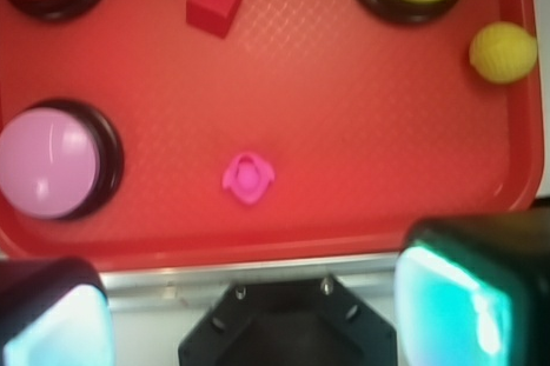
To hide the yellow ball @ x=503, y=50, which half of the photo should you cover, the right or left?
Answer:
Right
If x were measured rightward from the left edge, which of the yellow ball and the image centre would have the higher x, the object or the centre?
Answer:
The object
